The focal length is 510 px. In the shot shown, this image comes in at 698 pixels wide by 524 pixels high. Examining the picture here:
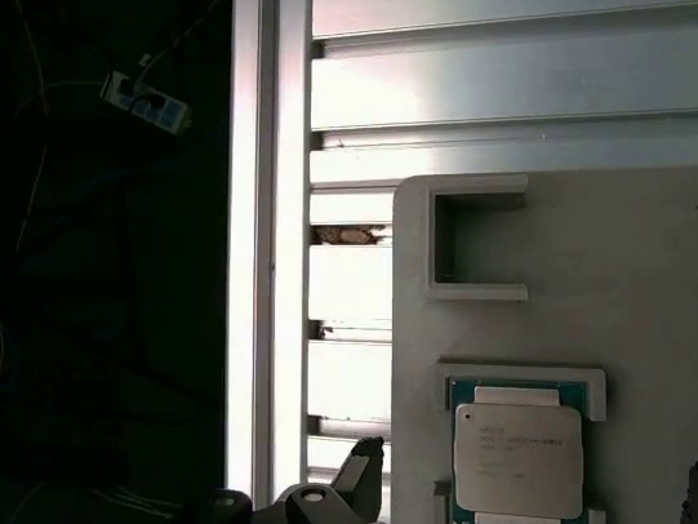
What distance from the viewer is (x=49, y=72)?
3.833 feet

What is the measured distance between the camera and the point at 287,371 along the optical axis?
21.0 cm

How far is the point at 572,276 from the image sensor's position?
7.07 inches

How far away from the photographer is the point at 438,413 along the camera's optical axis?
0.614 feet

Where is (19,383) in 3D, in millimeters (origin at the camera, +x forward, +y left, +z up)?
(1158, 745, -276)

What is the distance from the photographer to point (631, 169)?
0.583ft

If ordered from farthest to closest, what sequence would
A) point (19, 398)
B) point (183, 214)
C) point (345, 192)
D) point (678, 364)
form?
point (19, 398) → point (183, 214) → point (345, 192) → point (678, 364)

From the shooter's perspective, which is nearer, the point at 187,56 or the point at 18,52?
the point at 187,56

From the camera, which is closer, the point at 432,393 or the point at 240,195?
the point at 432,393

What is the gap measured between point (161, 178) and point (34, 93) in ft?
1.323

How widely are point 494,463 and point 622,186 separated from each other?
10.7 cm

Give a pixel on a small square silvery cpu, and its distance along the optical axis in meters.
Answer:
(518, 458), 0.174 meters

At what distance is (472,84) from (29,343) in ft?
4.128

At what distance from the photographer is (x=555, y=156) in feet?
0.617

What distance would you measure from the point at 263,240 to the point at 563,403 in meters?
0.130

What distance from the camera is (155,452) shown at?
42.17 inches

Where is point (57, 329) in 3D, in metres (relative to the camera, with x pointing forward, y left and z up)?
(1.141, 0.649, -0.151)

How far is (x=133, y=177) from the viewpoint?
1.106 meters
